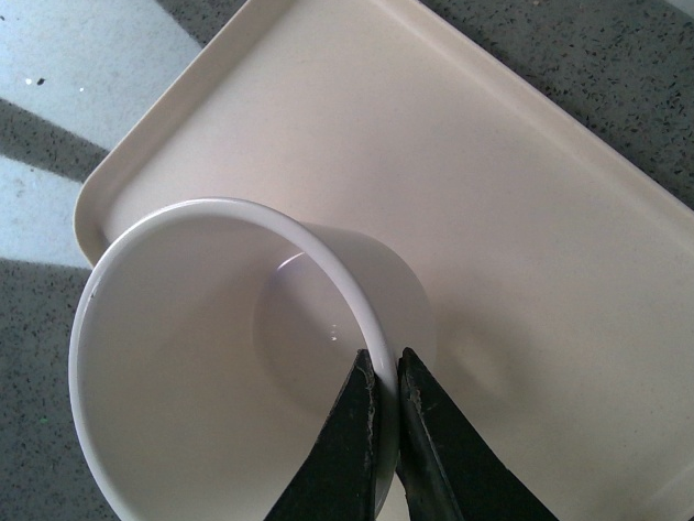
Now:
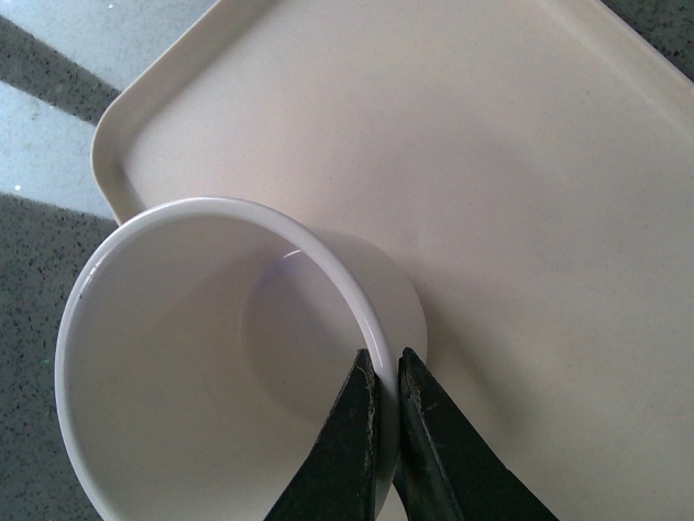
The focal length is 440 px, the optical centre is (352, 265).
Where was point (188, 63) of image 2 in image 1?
[155, 134]
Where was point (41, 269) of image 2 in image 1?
[35, 332]
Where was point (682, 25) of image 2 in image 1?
[570, 67]
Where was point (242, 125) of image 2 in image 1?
[207, 184]
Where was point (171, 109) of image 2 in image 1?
[142, 176]
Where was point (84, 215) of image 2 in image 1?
[71, 278]
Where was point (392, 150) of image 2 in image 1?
[340, 194]
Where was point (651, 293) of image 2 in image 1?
[574, 296]
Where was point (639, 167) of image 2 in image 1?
[551, 188]
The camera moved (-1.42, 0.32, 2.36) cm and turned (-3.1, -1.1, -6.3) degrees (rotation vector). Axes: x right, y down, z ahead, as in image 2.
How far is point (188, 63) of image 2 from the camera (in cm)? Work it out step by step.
Same point in image 1: (155, 134)
Lens distortion: small
Without the rotation = (155, 134) rotated by (3.1, 1.1, 6.3) degrees = (178, 88)
Shift in y = 88 − 63 = 25 px
Pixels from centre = 88 − 265 = -177 px
Depth = (focal length × move down − pixels from centre × move ahead) / shift = (440 × 0.32 − (-177) × 2.36) / 25 = (140.8 − (-417.72)) / 25 = 558.52 / 25 = 22.3 cm
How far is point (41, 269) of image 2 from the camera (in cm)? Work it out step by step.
Same point in image 1: (35, 332)
Lens distortion: small
Without the rotation = (35, 332) rotated by (3.1, 1.1, 6.3) degrees = (45, 273)
Shift in x = 45 − 41 = 4 px, too small to triangulate
Estimated depth ≈ 22.8 cm
